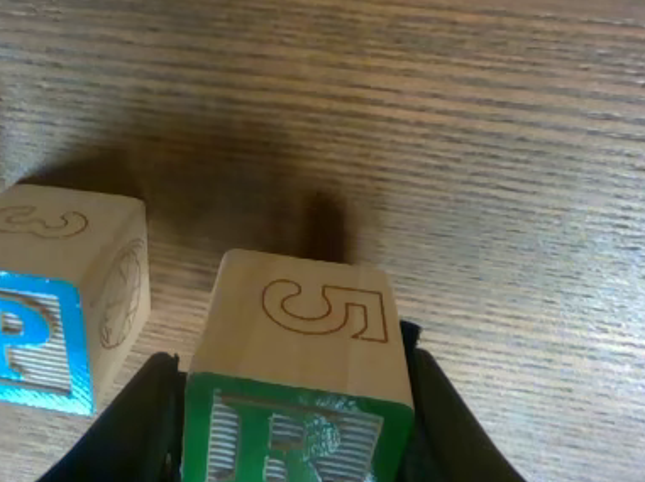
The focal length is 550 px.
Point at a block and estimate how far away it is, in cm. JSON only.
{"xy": [34, 273], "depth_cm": 8.9}
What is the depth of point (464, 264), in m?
0.108
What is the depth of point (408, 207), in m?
0.105
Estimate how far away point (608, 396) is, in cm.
11.5
